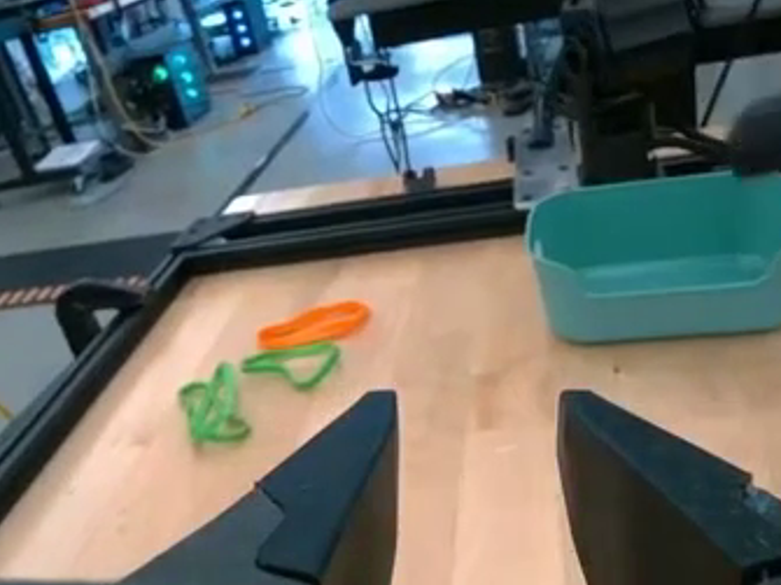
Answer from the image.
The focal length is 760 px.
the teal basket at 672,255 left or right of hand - right
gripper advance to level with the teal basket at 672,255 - 36.7 centimetres
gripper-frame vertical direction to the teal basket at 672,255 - down
